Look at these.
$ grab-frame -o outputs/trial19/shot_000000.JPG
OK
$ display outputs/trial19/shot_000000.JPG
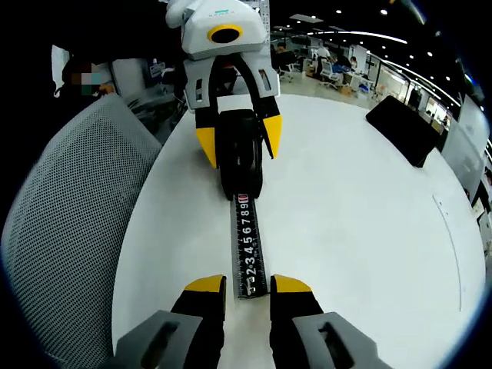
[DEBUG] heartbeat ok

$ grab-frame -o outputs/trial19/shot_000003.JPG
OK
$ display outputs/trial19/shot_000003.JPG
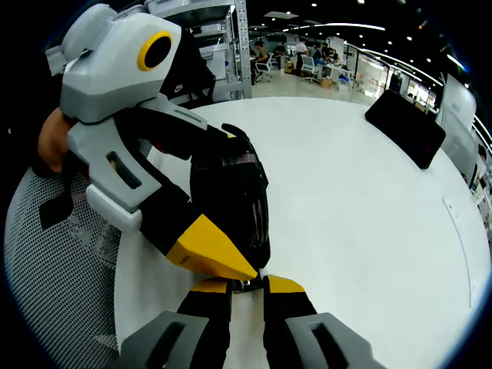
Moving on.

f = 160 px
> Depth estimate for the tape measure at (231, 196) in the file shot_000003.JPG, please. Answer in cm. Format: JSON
{"result_cm": 10}
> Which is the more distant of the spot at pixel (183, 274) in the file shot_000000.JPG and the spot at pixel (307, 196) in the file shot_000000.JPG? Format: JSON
{"result": "spot at pixel (307, 196) in the file shot_000000.JPG"}
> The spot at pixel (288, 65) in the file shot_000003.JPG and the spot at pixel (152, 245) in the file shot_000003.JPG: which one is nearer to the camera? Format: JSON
{"result": "spot at pixel (152, 245) in the file shot_000003.JPG"}
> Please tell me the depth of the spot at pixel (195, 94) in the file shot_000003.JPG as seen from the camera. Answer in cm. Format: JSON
{"result_cm": 83}
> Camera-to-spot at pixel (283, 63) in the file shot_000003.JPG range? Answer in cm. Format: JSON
{"result_cm": 338}
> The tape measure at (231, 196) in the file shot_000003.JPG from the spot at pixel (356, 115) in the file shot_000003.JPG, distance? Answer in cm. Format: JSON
{"result_cm": 45}
